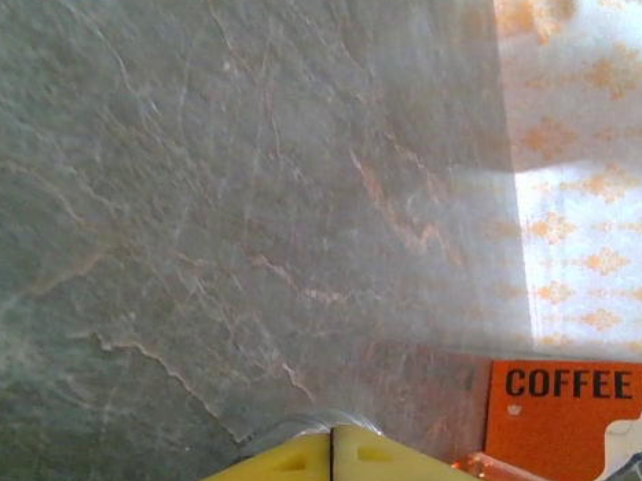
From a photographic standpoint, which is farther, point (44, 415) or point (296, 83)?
point (296, 83)

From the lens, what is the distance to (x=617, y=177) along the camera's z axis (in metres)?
0.571

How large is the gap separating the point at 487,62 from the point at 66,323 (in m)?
0.414

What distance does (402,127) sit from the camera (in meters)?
0.238

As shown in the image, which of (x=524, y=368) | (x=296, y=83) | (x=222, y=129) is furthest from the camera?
(x=524, y=368)

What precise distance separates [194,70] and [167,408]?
6.9 cm

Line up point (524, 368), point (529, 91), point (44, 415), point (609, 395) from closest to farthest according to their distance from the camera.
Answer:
point (44, 415) < point (609, 395) < point (524, 368) < point (529, 91)

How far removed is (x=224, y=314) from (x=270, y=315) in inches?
0.80

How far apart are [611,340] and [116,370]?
88.0 centimetres

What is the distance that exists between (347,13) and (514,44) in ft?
1.177

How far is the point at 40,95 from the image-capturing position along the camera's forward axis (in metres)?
0.082

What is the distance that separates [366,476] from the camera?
7.2 cm

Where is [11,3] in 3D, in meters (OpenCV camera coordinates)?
(-0.044, -0.034, 0.078)

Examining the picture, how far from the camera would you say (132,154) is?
0.324 feet

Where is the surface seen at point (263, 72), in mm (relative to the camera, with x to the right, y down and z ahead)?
(-14, -42, 137)

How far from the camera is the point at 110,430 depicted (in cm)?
9.4

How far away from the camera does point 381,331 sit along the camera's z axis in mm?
218

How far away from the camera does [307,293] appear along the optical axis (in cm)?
16.0

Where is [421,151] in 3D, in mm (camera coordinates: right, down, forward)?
(49, -43, 266)

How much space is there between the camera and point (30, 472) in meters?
0.081

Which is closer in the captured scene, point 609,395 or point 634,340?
point 609,395

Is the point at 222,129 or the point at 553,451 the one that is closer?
the point at 222,129

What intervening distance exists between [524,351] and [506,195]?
301mm
